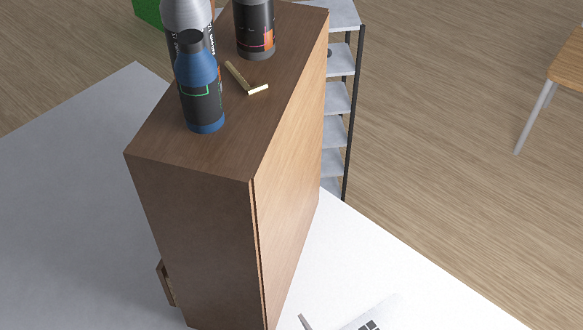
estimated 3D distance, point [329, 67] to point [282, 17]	84.1 cm.
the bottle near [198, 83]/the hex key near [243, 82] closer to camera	The bottle.
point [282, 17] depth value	83.8 cm.
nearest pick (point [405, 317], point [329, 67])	Point [405, 317].
